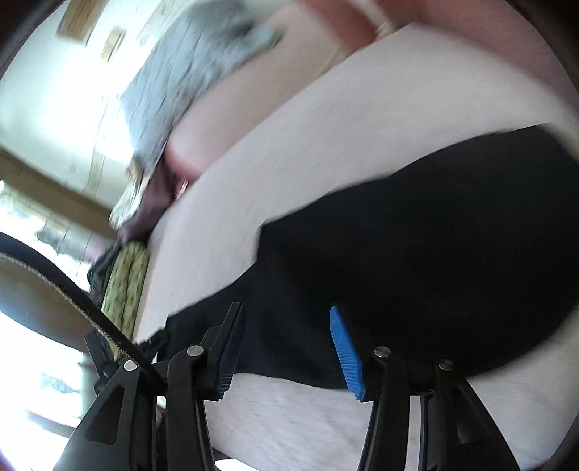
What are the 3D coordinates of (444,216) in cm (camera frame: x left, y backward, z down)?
(-11.1, -13.2, -1.6)

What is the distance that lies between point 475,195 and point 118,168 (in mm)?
1557

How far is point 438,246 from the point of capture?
0.420 feet

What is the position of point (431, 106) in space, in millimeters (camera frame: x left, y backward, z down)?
(-156, -181, -146)

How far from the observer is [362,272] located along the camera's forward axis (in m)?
0.161

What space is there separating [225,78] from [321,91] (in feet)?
0.956

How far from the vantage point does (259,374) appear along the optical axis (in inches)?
7.29

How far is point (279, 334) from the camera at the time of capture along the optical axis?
183mm

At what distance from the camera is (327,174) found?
25.0cm

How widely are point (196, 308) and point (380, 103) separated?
0.397 metres

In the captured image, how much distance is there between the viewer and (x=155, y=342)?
0.308 meters

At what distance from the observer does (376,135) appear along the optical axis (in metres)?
0.222

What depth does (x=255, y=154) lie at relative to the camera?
0.435 metres

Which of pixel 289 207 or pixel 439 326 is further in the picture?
pixel 289 207

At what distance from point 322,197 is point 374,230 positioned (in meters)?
0.083

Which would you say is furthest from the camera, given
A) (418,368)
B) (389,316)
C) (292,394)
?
(292,394)

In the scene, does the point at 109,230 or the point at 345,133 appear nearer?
the point at 345,133
